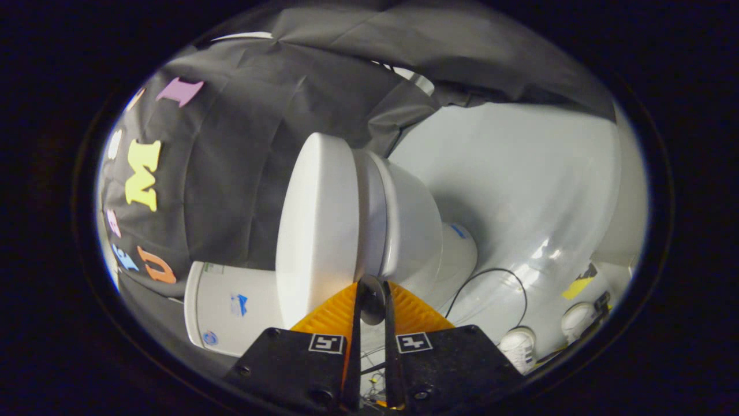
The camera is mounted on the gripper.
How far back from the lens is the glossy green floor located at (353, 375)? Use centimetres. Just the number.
No glossy green floor visible.

